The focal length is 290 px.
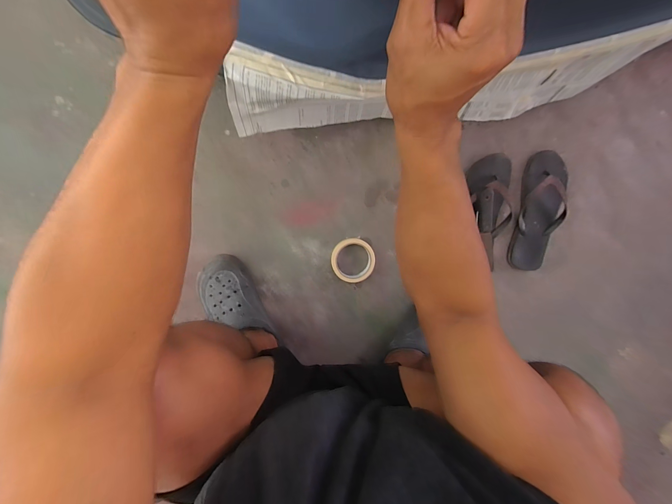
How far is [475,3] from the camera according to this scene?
16.5 centimetres

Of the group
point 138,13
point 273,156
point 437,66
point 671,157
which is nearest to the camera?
point 138,13

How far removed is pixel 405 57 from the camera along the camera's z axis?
0.648ft

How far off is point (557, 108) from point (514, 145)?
137 mm

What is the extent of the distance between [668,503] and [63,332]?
5.571 feet

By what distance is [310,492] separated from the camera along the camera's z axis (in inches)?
8.73

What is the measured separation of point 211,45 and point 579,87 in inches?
28.37

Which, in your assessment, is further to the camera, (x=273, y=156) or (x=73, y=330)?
(x=273, y=156)

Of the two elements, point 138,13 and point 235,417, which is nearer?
point 138,13

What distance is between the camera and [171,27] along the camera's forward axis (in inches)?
5.79

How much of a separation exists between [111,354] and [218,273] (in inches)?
15.94

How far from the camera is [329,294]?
66.9 cm

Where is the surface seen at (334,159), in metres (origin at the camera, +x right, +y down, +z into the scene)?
(-0.004, -0.201, 0.626)

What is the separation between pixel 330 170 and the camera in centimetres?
63.0

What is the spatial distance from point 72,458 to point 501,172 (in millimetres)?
765

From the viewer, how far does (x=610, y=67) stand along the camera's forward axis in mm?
533

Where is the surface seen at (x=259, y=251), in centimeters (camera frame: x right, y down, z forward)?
(-17.0, 0.0, 63.9)

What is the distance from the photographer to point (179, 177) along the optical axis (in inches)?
7.56

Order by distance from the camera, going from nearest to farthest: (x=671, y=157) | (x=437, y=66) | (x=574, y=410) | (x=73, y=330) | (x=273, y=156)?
(x=73, y=330)
(x=437, y=66)
(x=574, y=410)
(x=273, y=156)
(x=671, y=157)

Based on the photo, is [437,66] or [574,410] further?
[574,410]

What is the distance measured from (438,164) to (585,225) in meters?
0.727

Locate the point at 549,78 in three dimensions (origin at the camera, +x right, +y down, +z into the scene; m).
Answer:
(0.392, -0.318, 0.529)

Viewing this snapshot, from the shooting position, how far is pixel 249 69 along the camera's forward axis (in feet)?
1.336
